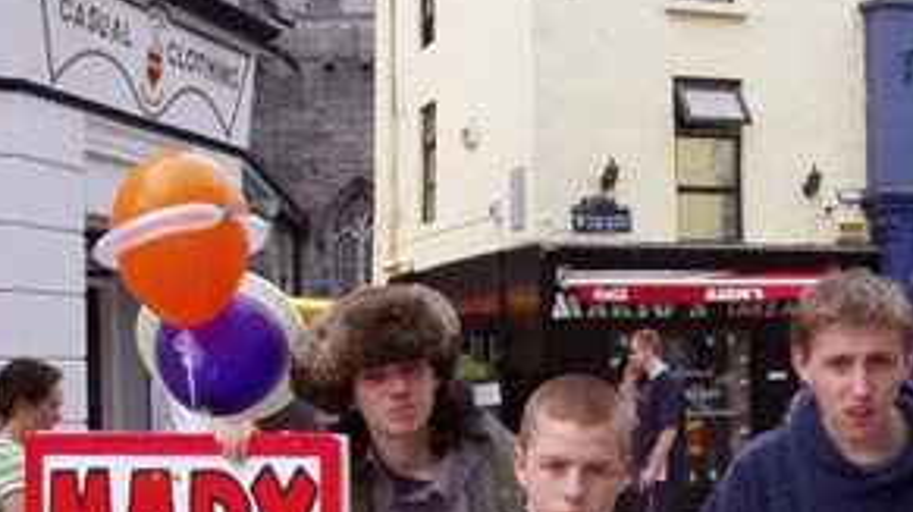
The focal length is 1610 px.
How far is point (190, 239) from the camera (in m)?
2.975
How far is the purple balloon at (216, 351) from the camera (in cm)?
310.5
